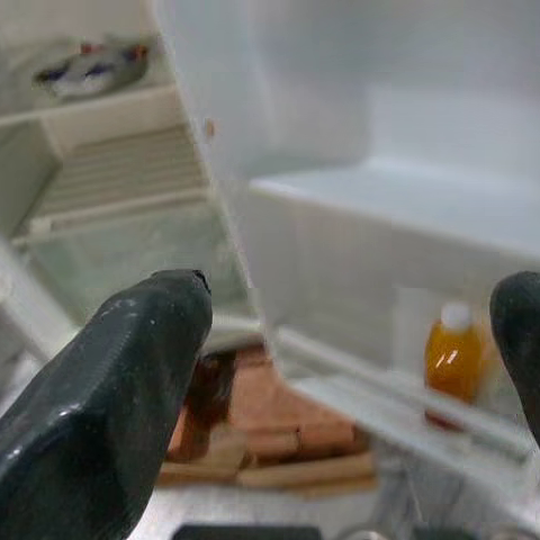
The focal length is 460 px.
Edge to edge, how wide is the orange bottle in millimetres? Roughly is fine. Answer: 58 millimetres
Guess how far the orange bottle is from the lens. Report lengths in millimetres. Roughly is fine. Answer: 457 millimetres
